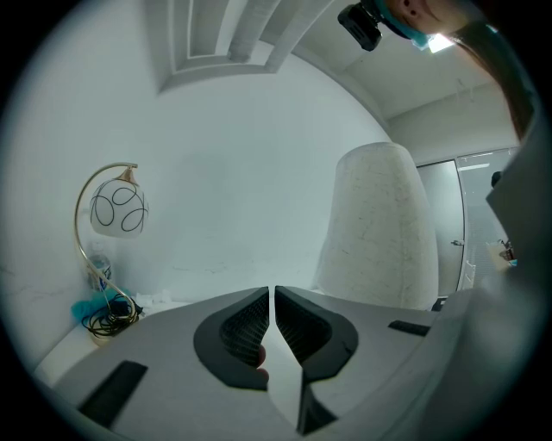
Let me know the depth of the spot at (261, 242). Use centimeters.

52.5 centimeters

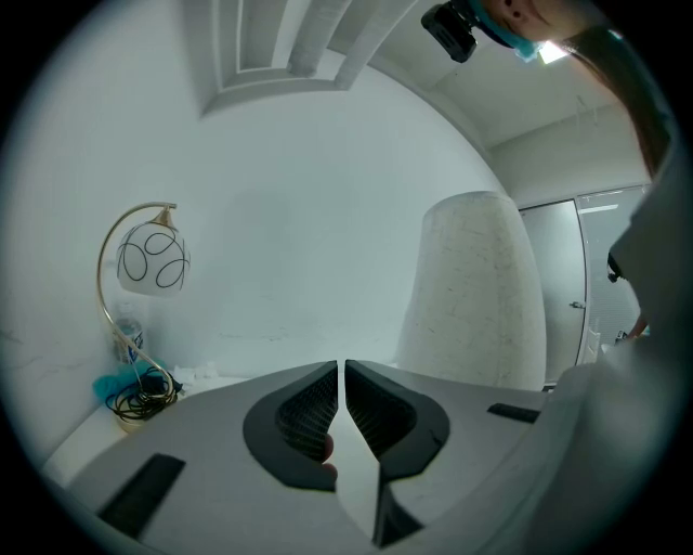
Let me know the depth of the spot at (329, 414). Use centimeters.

9.3 centimeters

